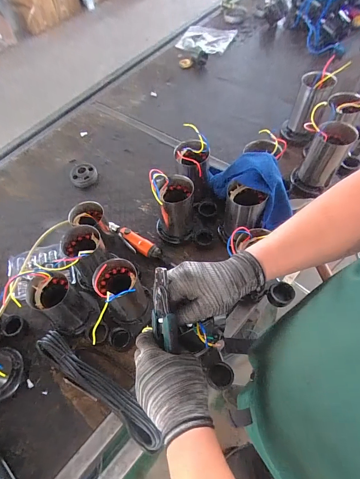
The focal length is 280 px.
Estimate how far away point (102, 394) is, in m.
0.583
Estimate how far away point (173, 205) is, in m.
0.698
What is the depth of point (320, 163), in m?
0.699
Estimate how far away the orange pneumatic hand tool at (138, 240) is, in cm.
79.8
